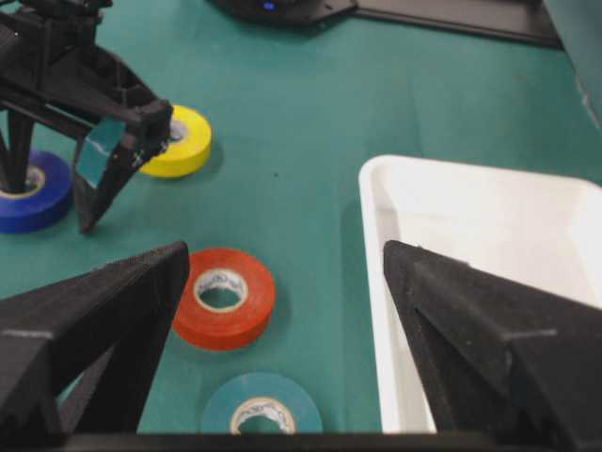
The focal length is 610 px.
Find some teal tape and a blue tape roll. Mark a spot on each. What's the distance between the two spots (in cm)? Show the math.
Teal tape: at (103, 138), depth ≈ 35.7 cm
Blue tape roll: at (249, 395), depth ≈ 35.5 cm
Gap in the image plane ≈ 17.2 cm
Depth gap = 35.7 - 35.5 = 0.2 cm
Total distance = √(gap in the image plane² + depth gap²) = √(17.2² + 0.2²) = 17.2 cm
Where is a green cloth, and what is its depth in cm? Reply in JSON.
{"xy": [299, 107], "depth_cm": 56.3}
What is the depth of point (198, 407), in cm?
36.1
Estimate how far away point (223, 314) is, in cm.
38.7
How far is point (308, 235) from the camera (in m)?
0.464
